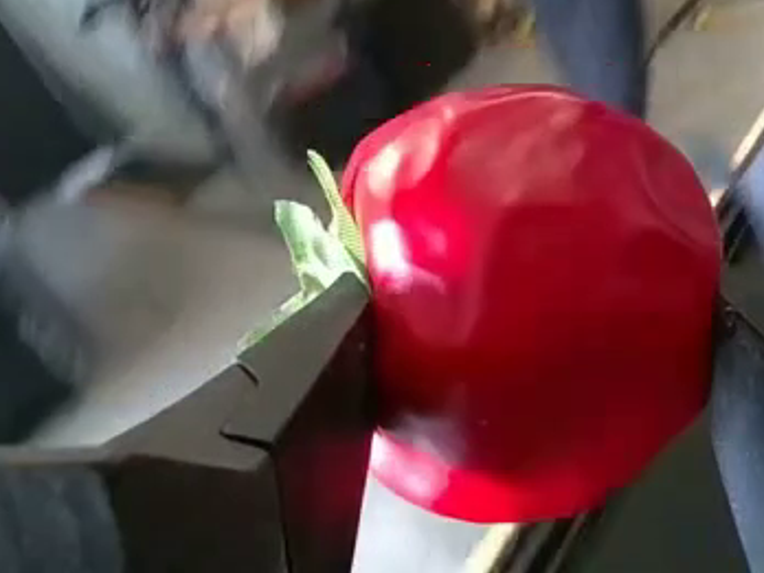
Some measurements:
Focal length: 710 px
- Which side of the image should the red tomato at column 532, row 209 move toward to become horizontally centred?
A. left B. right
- A
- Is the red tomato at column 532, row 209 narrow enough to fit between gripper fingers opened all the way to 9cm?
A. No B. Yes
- B
